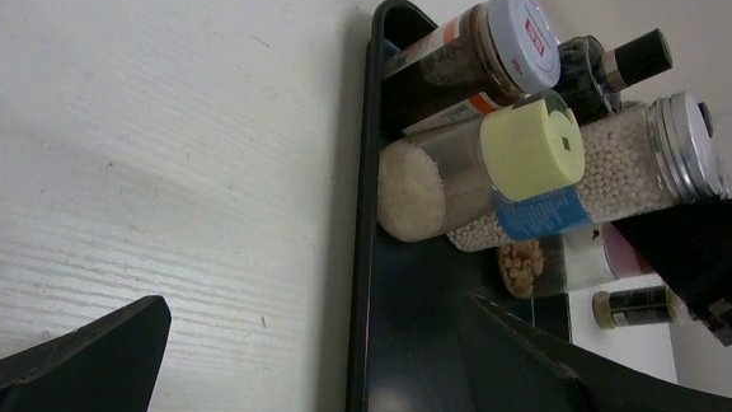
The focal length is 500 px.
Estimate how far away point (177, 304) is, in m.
0.20
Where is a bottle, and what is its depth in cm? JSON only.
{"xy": [446, 176], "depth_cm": 26.1}
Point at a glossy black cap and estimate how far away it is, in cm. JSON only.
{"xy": [644, 57], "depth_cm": 28.2}
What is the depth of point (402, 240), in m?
0.30
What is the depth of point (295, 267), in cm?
24.9
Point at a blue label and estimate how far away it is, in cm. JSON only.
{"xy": [554, 212], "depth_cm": 29.1}
